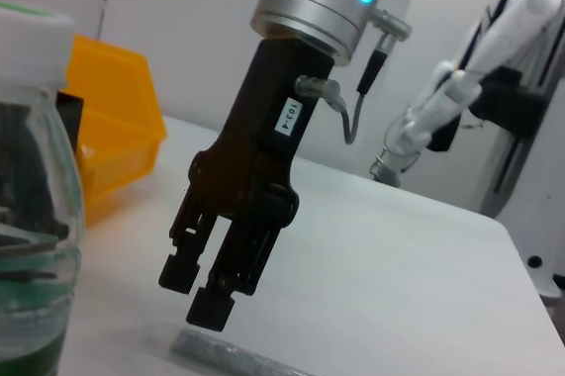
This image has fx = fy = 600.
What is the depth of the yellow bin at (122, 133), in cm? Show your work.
True size ~ 12.5 cm
Edge pixels: (101, 42), (128, 183)
Size in pixels = sqrt((128 - 101)**2 + (183 - 42)**2) = 144 px
Depth = focal length * true size / size in pixels = 600 * 12.5 / 144 = 52.1 cm
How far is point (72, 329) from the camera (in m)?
0.34
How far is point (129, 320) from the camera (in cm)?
35.7
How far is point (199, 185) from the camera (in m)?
0.31
